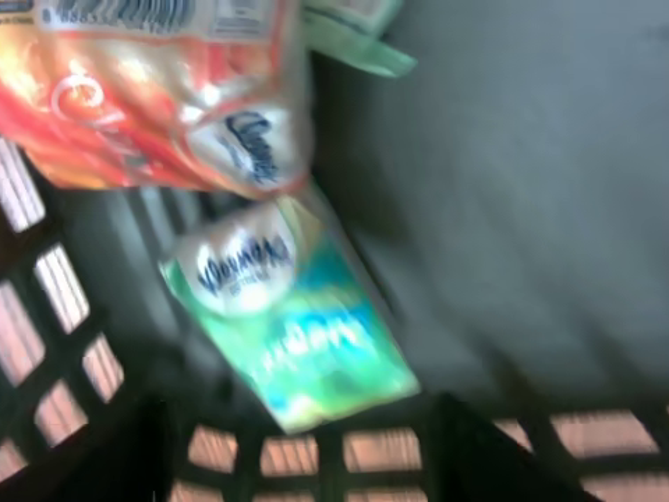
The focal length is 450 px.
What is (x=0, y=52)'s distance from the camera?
8.2cm

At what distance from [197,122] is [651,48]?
12.0 centimetres

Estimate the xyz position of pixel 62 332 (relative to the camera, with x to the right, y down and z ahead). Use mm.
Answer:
(-84, 25, 132)

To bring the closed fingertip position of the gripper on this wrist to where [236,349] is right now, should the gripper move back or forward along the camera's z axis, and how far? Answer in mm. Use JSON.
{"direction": "forward", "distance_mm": 43}

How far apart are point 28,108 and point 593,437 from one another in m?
0.186

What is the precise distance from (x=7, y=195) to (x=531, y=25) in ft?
0.488

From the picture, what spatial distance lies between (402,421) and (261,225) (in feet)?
0.316

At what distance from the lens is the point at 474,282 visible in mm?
157

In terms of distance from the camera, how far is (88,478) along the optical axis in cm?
5.9

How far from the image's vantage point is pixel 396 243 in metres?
0.152

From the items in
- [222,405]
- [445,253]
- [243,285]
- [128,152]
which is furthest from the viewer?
[222,405]

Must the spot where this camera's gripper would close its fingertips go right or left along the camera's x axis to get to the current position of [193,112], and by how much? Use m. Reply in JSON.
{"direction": "left", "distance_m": 0.020}

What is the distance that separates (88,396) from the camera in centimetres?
14.0

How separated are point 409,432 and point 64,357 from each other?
120 millimetres

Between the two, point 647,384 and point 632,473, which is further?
point 647,384

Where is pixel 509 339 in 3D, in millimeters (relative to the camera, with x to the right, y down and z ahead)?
(62, 32, 166)

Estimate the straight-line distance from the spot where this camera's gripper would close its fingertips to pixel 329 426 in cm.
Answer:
8.5

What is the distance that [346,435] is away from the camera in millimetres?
169

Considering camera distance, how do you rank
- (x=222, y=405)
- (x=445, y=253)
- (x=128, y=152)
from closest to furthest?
1. (x=128, y=152)
2. (x=445, y=253)
3. (x=222, y=405)

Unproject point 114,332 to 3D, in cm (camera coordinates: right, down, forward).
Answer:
(-7.9, 2.9, 15.5)

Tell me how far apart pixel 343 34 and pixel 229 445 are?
0.145 metres

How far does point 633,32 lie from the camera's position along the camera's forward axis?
0.124m

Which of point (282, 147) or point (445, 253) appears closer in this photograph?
point (282, 147)

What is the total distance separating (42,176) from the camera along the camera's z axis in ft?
0.422

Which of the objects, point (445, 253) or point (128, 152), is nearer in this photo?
point (128, 152)

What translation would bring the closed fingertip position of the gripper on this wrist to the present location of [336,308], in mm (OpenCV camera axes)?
(9, -17, 36)

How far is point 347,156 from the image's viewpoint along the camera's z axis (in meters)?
0.139
